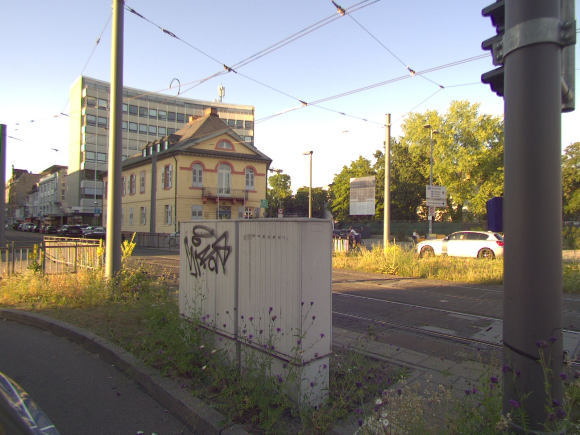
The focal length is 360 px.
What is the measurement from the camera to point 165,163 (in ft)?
129

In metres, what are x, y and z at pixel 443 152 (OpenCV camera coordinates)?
(23.21, -9.49, 53.61)

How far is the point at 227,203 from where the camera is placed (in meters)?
39.0

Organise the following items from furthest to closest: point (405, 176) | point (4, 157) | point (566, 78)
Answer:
point (405, 176), point (4, 157), point (566, 78)

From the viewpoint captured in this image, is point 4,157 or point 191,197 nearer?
point 4,157

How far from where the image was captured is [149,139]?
7228 cm

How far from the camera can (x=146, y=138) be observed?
2838 inches

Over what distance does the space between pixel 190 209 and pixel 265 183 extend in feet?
28.7

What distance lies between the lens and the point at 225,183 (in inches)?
1752

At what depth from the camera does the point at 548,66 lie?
170 centimetres

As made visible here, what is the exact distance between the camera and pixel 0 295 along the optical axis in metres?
7.13

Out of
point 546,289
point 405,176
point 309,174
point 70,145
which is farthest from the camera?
point 70,145

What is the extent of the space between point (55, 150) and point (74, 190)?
179ft

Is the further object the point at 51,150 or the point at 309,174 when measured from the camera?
the point at 51,150

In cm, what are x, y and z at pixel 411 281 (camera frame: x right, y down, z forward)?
(345, 175, 1008)

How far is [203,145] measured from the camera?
38053mm

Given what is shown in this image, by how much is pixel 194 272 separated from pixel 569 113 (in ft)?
36.9

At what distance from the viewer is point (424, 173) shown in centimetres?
6239

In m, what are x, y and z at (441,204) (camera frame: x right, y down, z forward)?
(11.18, -0.95, 26.29)

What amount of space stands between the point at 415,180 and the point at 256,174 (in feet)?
107

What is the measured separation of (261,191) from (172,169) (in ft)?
31.5

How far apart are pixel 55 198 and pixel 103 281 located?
88.0 metres
